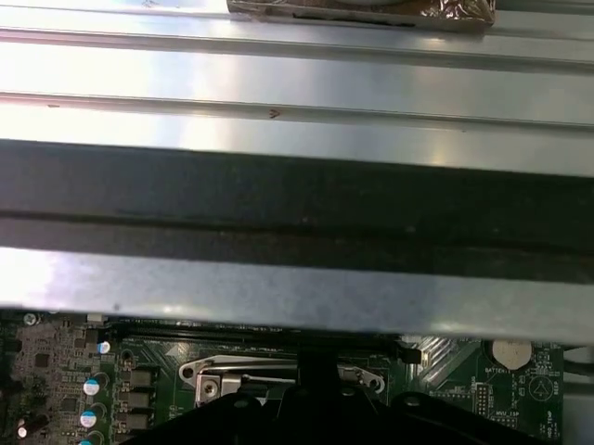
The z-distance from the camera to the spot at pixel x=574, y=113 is 215 millimeters.
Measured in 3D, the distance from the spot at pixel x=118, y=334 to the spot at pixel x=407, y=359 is 141 millimeters.
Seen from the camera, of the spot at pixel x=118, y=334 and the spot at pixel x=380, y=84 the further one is the spot at pixel x=380, y=84.
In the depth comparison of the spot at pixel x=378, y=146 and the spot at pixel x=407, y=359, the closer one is the spot at pixel x=407, y=359.
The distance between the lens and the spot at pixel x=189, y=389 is 183 millimeters.
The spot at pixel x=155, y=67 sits 222 millimeters from the camera.
